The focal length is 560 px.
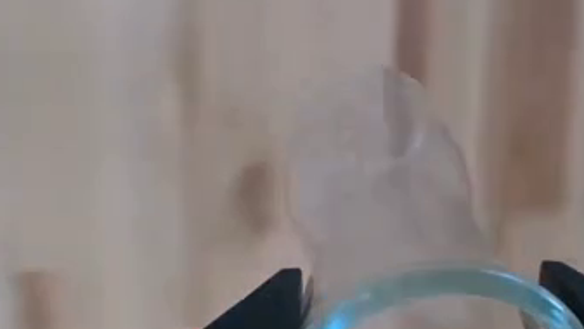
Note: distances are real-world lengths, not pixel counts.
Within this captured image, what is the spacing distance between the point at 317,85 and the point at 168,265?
113mm

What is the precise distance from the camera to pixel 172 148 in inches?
10.79

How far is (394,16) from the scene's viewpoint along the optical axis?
10.32 inches

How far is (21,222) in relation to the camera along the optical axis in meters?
0.282

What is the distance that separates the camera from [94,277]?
0.283 metres

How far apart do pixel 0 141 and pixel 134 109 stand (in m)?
0.063

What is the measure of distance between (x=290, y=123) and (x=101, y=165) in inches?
3.56

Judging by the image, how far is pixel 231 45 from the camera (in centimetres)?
26.8

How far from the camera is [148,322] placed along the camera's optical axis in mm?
283

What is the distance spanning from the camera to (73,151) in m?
0.277

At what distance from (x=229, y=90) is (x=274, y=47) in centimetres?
2.9

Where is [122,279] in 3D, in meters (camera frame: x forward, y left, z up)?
(0.282, 0.081, -0.056)

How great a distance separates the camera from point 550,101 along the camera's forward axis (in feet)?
0.855

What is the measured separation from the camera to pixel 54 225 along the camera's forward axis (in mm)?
281

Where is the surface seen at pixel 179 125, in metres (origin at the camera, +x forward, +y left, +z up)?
(0.273, 0.051, 0.018)

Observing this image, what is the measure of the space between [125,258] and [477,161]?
6.95 inches

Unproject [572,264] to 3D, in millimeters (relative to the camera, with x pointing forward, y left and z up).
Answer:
(267, -142, -50)

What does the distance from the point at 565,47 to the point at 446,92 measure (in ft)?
0.202
